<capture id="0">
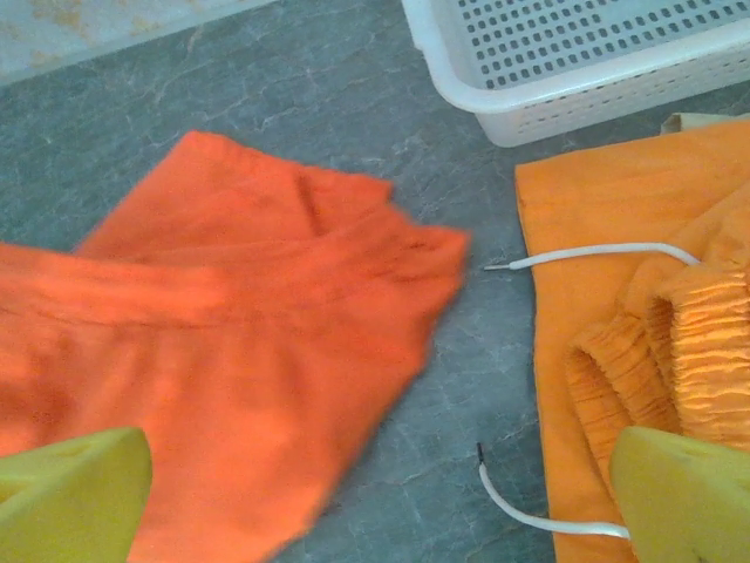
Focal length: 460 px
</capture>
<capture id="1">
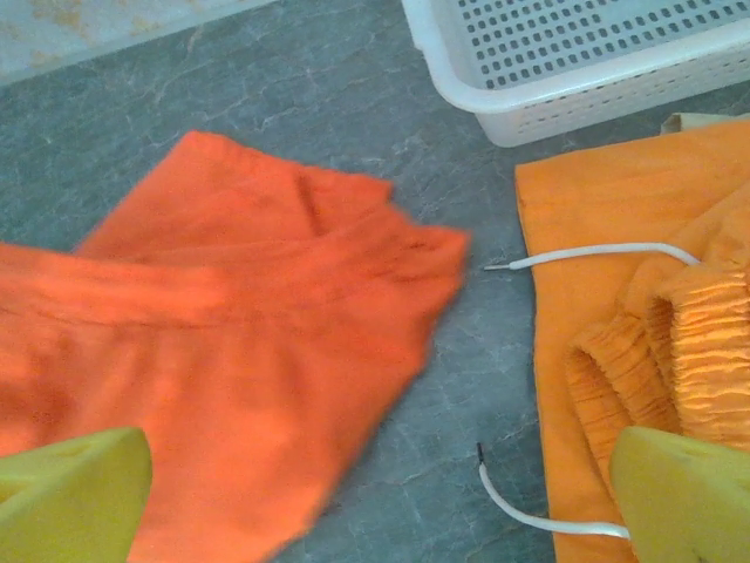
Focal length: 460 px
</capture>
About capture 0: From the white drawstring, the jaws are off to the left as seen in the photo.
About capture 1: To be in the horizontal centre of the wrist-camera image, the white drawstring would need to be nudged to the left.
